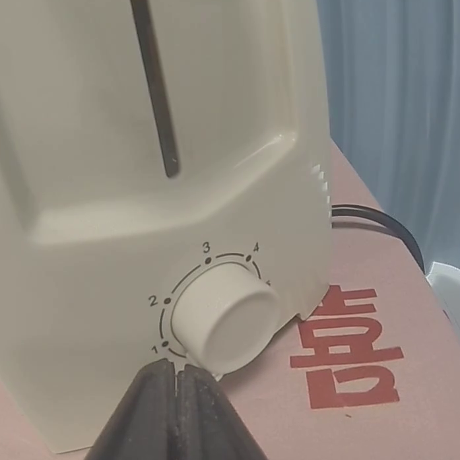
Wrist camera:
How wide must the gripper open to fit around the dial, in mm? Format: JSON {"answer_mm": 28}
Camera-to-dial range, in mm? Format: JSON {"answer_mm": 81}
